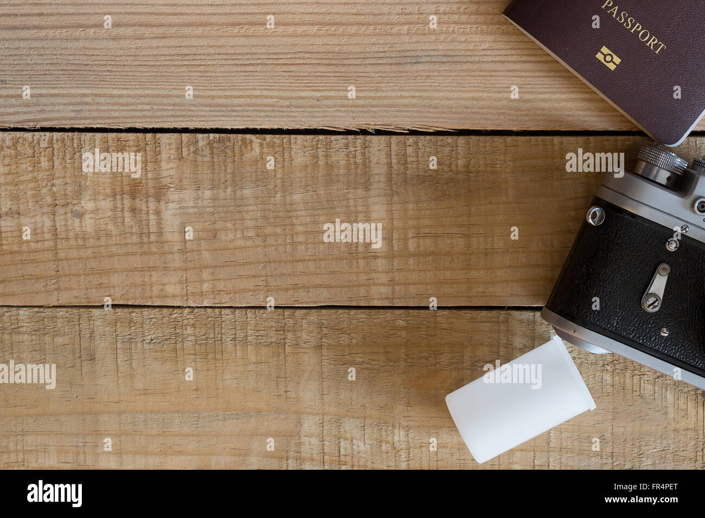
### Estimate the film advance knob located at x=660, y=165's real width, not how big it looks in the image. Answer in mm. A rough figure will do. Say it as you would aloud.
nineteen millimetres

